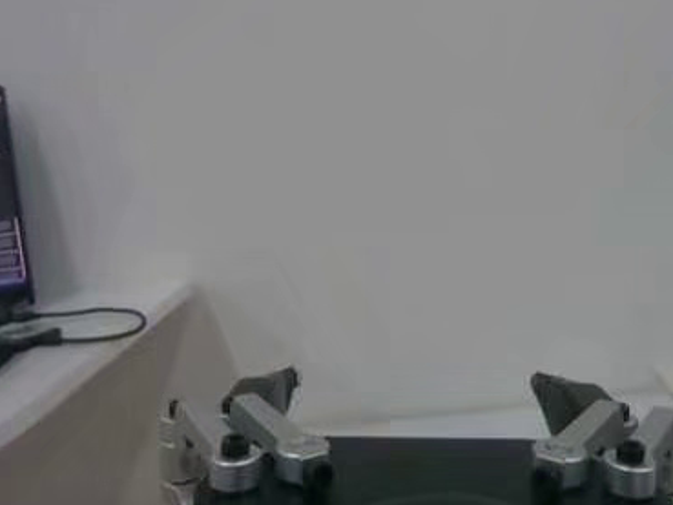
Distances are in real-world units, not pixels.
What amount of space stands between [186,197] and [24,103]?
220mm

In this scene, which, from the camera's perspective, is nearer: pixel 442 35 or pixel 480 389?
pixel 442 35

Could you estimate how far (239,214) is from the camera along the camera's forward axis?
71.7 centimetres

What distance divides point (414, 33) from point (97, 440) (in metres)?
0.649

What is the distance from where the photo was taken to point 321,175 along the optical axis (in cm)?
69.1

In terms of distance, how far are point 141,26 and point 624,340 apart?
2.167 ft

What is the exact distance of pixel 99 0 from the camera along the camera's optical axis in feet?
2.269

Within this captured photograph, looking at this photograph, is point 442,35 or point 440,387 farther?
point 440,387

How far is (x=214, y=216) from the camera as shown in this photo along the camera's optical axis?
72.3 centimetres

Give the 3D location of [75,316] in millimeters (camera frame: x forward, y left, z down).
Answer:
(651, 269, 65)

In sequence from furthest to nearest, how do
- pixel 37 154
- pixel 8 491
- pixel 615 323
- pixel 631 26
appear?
pixel 8 491 > pixel 37 154 > pixel 615 323 > pixel 631 26

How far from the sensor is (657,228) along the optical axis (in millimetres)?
643

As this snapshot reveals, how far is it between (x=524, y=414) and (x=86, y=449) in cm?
56.6

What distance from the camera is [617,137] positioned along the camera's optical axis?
63.1 cm

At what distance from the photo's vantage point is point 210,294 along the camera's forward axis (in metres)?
0.745

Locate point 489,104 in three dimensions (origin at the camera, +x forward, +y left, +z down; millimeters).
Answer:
(645, -170, -163)

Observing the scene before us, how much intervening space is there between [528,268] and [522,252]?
0.020 metres

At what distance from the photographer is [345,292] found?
0.716 m

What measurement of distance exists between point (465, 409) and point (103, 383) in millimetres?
459

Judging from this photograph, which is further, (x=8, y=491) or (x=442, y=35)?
(x=8, y=491)

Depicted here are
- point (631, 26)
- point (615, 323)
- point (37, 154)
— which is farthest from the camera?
point (37, 154)

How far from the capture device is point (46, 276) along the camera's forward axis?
773 millimetres

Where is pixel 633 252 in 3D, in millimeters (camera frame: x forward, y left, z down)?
(652, -338, 0)
